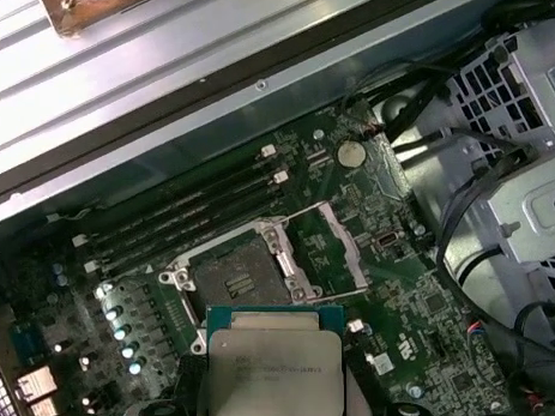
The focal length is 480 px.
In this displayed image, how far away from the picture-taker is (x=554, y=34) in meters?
0.278

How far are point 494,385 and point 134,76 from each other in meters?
0.354

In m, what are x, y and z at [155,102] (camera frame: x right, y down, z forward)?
(-0.052, -0.045, 0.199)

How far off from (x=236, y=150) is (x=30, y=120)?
169mm

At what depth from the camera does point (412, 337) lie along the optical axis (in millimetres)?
351

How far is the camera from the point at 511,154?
0.970 feet

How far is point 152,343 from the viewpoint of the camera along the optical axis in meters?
0.336

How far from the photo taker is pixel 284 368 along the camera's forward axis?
0.153m

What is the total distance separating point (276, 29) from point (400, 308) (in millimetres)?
232

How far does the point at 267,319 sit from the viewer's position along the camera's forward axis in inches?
6.32

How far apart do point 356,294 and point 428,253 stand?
2.36 inches

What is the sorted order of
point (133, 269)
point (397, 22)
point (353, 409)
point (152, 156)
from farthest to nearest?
point (133, 269), point (152, 156), point (397, 22), point (353, 409)

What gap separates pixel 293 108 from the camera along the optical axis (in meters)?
0.312

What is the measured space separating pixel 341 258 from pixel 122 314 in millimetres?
162

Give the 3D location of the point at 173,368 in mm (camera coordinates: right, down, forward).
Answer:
(-75, 115, 340)

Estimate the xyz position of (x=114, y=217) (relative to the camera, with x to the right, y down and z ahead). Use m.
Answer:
(-0.119, 0.007, 0.342)

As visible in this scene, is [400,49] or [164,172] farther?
[164,172]

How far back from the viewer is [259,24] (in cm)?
37.1

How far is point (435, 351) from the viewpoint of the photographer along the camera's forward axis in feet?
1.146

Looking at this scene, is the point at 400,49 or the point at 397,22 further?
the point at 400,49

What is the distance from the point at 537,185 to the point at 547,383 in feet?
0.543

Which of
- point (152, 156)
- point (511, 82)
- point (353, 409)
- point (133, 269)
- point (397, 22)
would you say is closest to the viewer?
point (353, 409)

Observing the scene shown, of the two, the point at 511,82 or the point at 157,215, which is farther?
the point at 157,215
